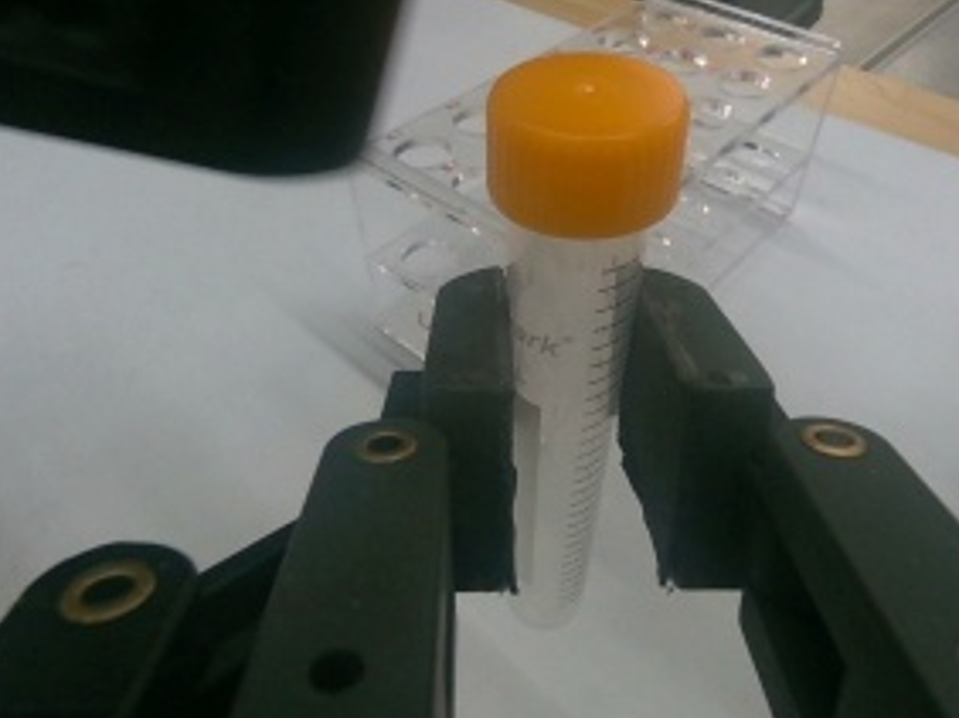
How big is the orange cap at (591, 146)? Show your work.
Actual span ≈ 1.7 cm
Edge pixels: (488, 146), (681, 146)
Span in pixels = 681 − 488 = 193 px
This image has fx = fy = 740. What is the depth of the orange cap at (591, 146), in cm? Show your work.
Depth = focal length × actual span ÷ span in pixels = 740 × 1.7 ÷ 193 = 6.5 cm
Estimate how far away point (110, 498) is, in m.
0.214
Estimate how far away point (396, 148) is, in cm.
21.5
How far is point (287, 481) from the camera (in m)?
0.219
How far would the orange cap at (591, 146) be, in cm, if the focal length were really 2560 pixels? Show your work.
Depth = focal length × actual span ÷ span in pixels = 2560 × 1.7 ÷ 193 = 22.5 cm
